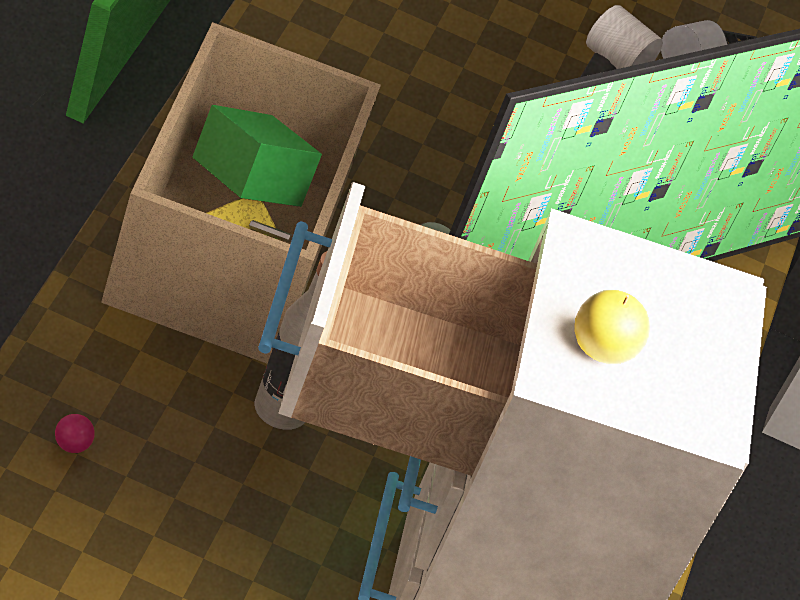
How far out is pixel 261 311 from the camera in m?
2.578

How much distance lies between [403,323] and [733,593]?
1.536m

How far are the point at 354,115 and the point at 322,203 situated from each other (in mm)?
123

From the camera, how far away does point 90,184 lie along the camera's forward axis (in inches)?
153.10

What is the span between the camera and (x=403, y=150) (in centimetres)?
291.7

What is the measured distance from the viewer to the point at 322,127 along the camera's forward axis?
109.09 inches

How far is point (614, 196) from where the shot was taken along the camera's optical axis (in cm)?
251.0

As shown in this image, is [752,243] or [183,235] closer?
[183,235]

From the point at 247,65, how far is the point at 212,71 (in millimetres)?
45

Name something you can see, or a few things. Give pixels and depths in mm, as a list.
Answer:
- ball (74, 433): 2449 mm

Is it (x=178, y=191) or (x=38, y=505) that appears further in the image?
(x=178, y=191)

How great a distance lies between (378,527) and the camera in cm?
240.6

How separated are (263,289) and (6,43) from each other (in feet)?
5.378

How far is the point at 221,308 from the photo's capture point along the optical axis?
258.9 cm

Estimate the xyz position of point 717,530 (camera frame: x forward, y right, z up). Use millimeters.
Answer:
(3751, 488, -354)

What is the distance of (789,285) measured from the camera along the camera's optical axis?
4.012 m

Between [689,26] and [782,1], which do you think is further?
[782,1]

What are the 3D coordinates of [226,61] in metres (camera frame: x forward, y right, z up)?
(2.737, -0.195, 0.268)
